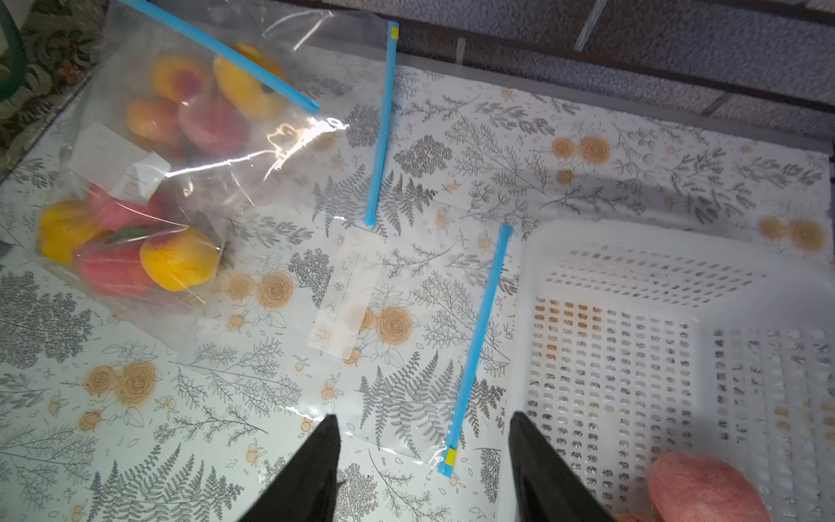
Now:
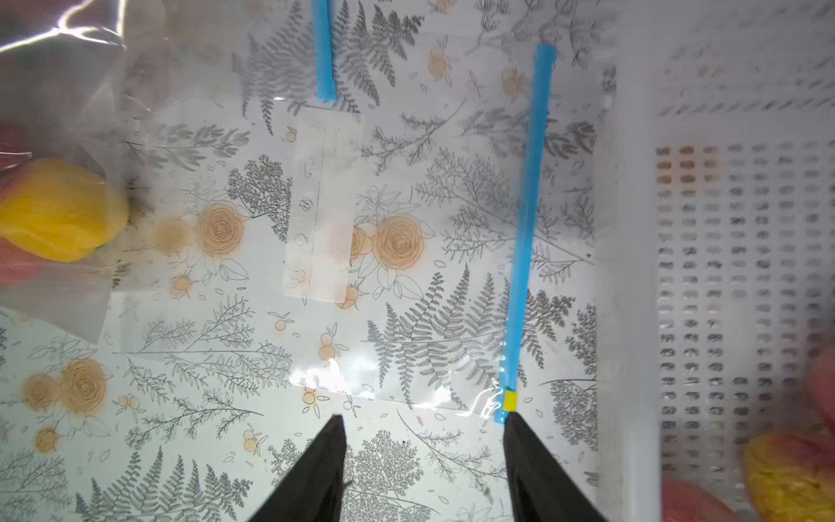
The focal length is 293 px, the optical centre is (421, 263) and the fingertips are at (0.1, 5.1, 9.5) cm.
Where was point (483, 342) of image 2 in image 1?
[439, 408]
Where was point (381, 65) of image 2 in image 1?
[406, 212]
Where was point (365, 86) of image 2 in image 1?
[394, 222]
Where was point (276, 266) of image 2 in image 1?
[308, 323]
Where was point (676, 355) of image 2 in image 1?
[567, 444]
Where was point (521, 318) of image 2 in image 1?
[468, 396]
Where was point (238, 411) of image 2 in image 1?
[249, 426]
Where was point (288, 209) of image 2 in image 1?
[325, 286]
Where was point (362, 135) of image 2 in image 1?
[385, 251]
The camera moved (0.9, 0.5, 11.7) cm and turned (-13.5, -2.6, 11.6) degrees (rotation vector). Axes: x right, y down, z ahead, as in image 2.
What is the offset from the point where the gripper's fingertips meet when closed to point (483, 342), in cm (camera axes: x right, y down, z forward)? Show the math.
Match in image 1: (439, 408)
Lens distortion: small, but non-square pixels can throw off triangulation
Depth: about 22.2 cm
Right of the camera: about 4.7 cm
Down from the camera: about 5.6 cm
From the fingertips = (right, down, depth) - fingertips = (4.7, 5.6, 22.2) - (0.1, 5.1, 9.5) = (4.6, 0.5, 12.7) cm
Would closing now pinch that exact spot? no
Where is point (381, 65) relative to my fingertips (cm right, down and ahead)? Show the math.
Match in image 1: (406, 212)
Lens distortion: small, but non-square pixels can throw off triangulation
Depth: about 23.0 cm
Right of the camera: about -3.2 cm
Down from the camera: about -14.5 cm
From the fingertips = (right, down, depth) - fingertips = (-3.2, -14.5, 23.0) - (0.1, 5.1, 9.5) = (-3.3, -19.6, 13.5) cm
Would closing now pinch that exact spot? no
